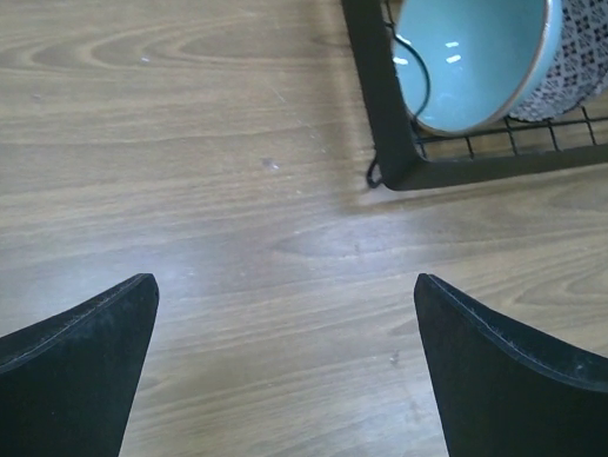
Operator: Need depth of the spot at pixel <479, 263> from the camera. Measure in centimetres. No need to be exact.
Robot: 33 cm
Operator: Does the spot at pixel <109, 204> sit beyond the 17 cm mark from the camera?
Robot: Yes
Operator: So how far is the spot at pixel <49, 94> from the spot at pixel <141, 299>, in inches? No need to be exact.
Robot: 8 in
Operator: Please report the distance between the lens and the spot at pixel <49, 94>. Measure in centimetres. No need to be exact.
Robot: 29 cm
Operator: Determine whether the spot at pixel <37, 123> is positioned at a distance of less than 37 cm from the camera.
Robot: Yes
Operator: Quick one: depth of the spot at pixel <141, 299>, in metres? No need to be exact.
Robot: 0.14 m
